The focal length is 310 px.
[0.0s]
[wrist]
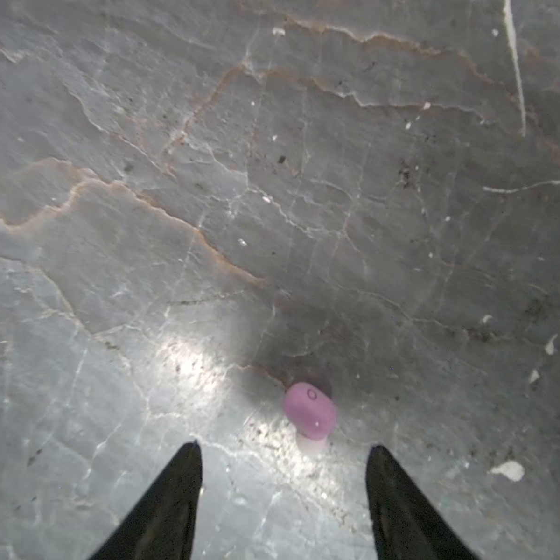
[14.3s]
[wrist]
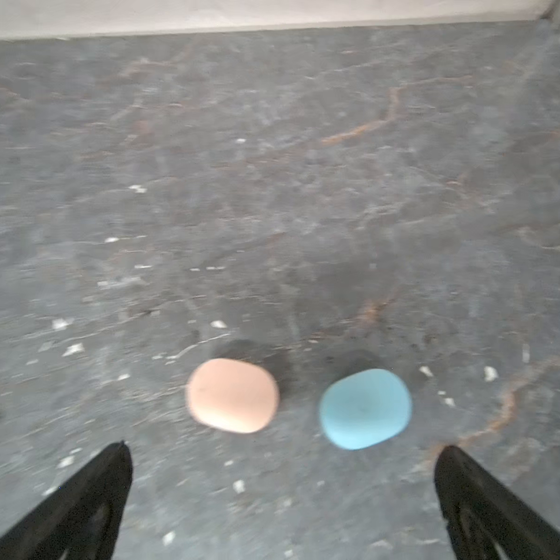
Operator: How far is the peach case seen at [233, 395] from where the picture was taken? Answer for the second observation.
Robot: 0.205 meters
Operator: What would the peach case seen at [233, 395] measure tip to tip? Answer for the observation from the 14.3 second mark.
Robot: 0.063 meters
